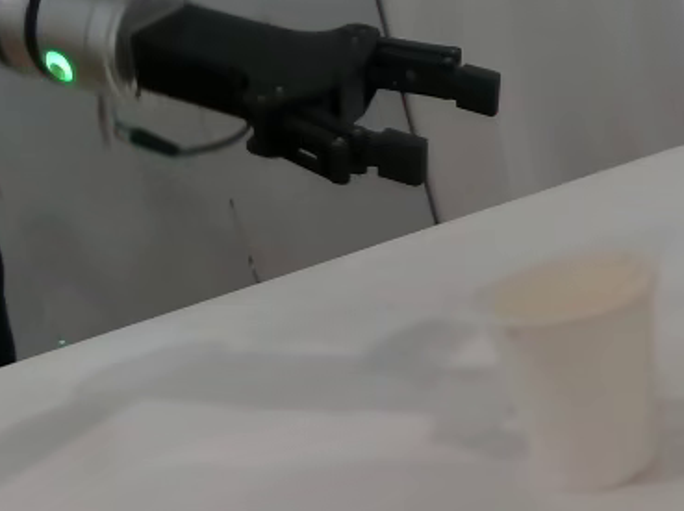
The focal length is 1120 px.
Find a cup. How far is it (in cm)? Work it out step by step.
Pixel: (581, 373)
Endpoints: (569, 257), (574, 490)
Size in the image = √((574 - 569)² + (490 - 257)²) = 233 px
Real size ≈ 9.4 cm
Distance from the camera = focal length · real size / size in the image = 1120 · 9.4 / 233 = 45.2 cm
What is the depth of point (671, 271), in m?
0.651
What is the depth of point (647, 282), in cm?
42.1
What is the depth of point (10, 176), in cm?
163.1
